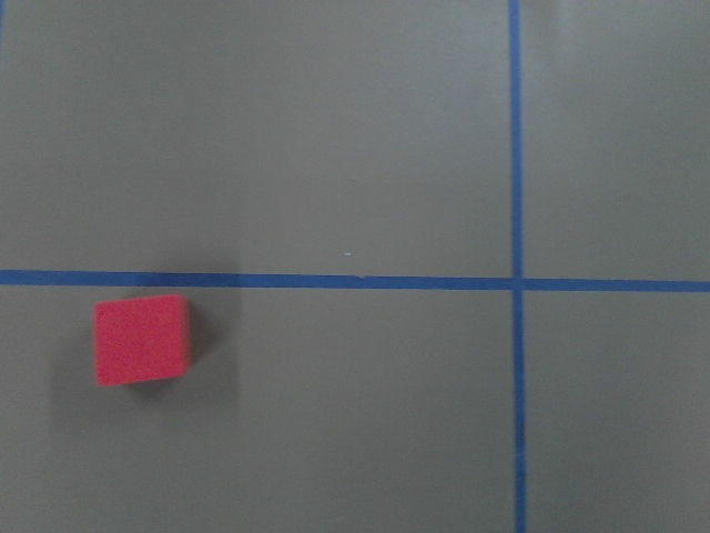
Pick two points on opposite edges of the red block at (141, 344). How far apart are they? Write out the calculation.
True size ~ 5.2 cm
Endpoints: (139, 298), (144, 380)
Size in the image = sqrt((144 - 139)**2 + (380 - 298)**2) = 82 px
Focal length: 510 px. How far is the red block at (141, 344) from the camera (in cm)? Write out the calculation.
Depth = focal length * true size / size in the image = 510 * 5.2 / 82 = 32.3 cm
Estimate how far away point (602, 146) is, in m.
0.46
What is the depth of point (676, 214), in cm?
46.5
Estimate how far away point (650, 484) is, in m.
0.43
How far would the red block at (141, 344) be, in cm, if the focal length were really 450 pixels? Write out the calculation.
Depth = focal length * true size / size in the image = 450 * 5.2 / 82 = 28.5 cm
